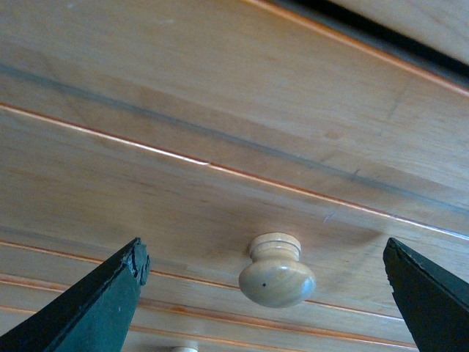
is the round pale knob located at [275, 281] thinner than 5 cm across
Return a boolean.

True

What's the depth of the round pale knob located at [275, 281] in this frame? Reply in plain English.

Approximately 9.1 cm.

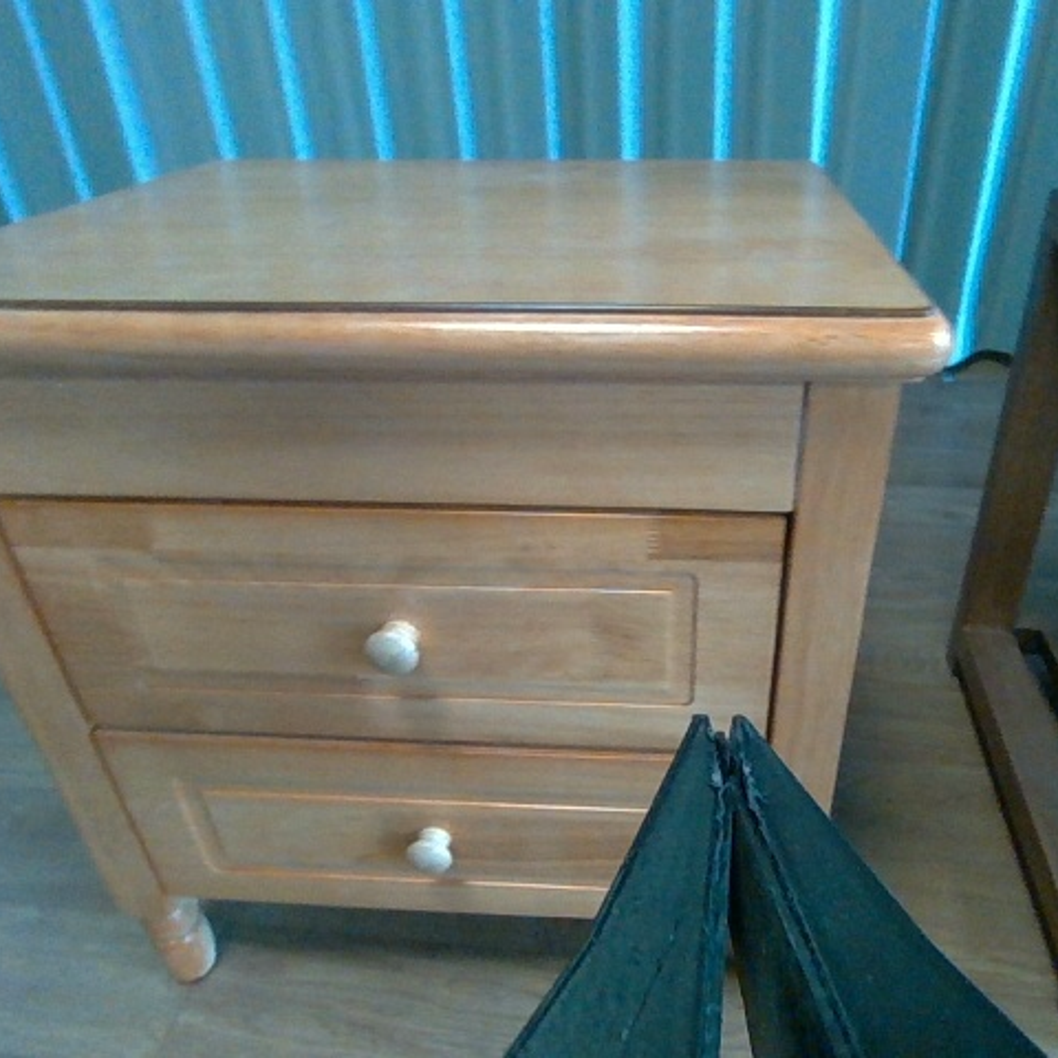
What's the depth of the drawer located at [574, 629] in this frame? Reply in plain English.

Approximately 42.5 cm.

